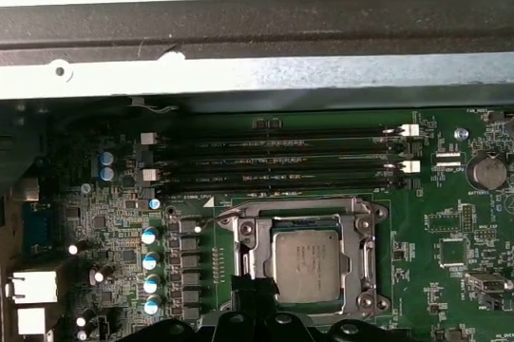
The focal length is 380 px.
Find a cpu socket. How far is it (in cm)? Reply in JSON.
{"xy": [313, 245], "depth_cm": 21.9}
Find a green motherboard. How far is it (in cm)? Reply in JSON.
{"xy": [444, 171], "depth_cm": 22.9}
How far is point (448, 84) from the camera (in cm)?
7.8
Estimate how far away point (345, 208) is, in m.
0.225
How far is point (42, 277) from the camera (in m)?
0.195
